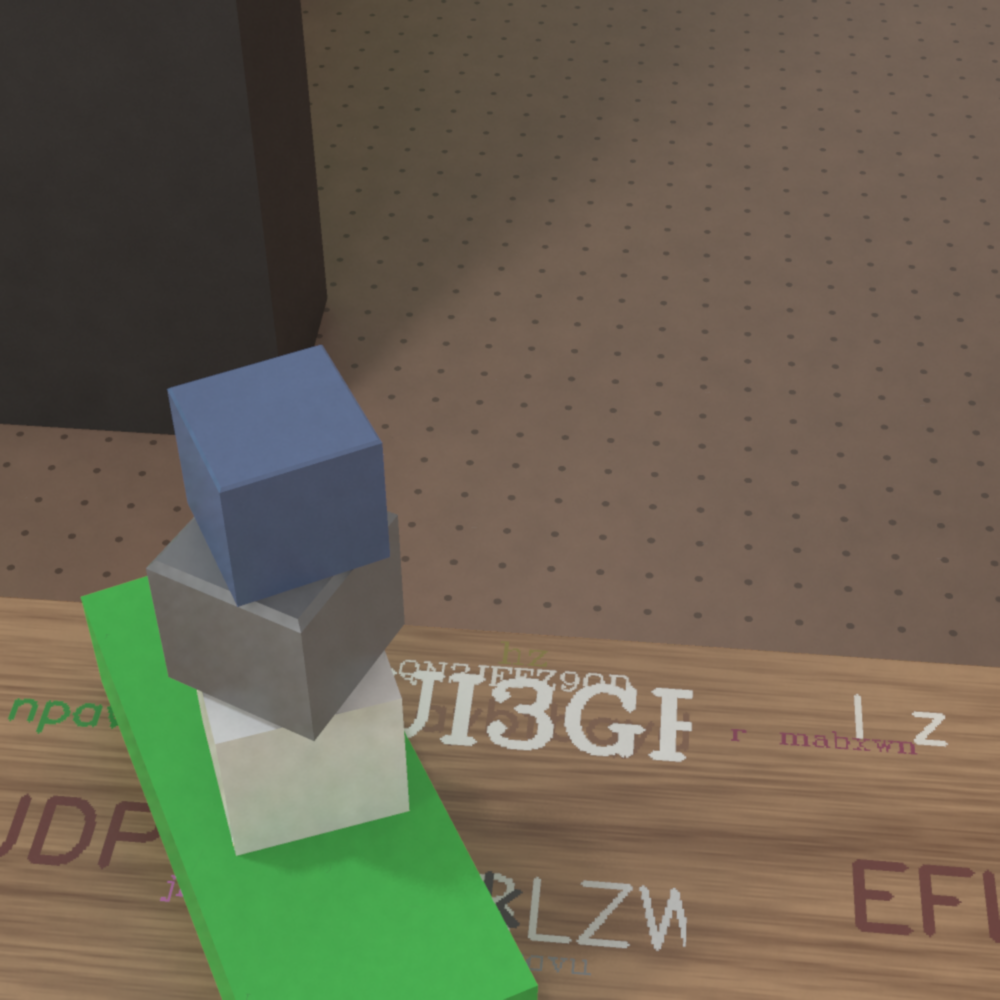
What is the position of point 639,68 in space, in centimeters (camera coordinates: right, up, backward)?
(18.8, 58.2, -239.0)

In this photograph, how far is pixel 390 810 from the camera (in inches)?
13.26

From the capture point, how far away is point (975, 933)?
0.351 m

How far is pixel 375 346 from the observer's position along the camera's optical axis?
1.969 metres

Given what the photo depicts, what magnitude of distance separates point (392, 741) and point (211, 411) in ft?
0.246

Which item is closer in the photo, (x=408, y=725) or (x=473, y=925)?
(x=473, y=925)

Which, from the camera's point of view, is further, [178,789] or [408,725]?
[408,725]

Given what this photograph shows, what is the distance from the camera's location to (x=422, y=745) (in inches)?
15.17

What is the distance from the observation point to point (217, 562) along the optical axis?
0.294 metres

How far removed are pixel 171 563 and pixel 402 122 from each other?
2.063 metres

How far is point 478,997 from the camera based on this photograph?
12.21 inches

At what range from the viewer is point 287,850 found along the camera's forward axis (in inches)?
13.08

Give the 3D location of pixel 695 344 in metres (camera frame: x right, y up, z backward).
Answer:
(0.217, 0.173, -1.969)

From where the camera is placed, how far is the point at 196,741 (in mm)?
351

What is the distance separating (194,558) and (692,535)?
147.8 cm

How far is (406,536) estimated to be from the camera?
175.6 centimetres

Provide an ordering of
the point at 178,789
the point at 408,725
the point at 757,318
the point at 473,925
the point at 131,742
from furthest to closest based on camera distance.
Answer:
the point at 757,318, the point at 408,725, the point at 131,742, the point at 178,789, the point at 473,925

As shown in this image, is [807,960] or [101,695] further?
[101,695]

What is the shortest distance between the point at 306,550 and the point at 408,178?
6.439 ft

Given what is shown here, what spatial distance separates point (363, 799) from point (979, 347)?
173.8 cm

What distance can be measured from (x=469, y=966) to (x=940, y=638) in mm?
1407

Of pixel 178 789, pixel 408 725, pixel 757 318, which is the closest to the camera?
pixel 178 789

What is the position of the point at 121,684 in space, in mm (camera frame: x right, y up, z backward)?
(-77, -38, -361)
